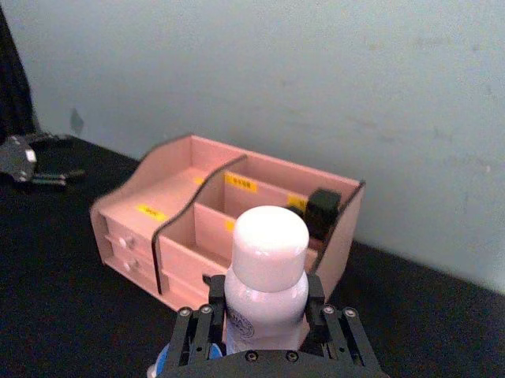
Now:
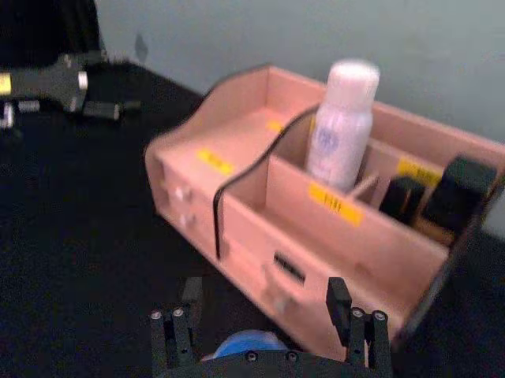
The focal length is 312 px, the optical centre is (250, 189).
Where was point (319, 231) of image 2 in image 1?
hidden
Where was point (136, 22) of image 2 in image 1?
[72, 100]
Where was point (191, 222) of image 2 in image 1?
[134, 267]
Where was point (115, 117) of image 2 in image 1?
[62, 184]
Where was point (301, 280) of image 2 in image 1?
hidden
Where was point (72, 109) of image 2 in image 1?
[21, 180]
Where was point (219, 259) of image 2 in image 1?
[161, 294]
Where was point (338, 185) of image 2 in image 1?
hidden
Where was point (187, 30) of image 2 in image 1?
[120, 106]
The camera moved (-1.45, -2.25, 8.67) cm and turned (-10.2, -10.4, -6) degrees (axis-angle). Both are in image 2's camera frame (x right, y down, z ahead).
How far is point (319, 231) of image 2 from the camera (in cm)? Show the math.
Match in image 1: hidden, so can't triangulate
Depth by eye: about 27.7 cm
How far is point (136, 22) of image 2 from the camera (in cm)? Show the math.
Match in image 1: (72, 100)
Lens distortion: small
With the camera's turn undone = (72, 100) rotated by (10.2, 10.4, 6) degrees = (144, 31)
Disparity in y = 31 - 22 = 9 px, too small to triangulate
Depth by eye: about 72.3 cm
